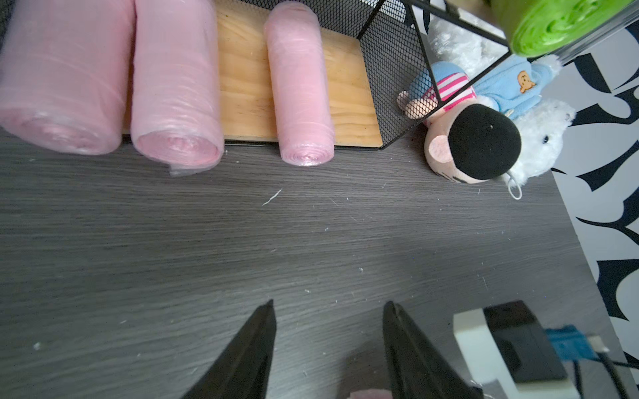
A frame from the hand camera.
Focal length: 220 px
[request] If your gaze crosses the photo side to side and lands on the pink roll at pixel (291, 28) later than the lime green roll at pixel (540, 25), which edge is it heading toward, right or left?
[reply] Left.
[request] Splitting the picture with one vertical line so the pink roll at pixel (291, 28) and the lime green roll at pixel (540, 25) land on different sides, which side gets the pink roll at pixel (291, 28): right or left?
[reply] Left.
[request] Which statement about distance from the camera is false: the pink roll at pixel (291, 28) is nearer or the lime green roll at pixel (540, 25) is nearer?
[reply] The pink roll is nearer.
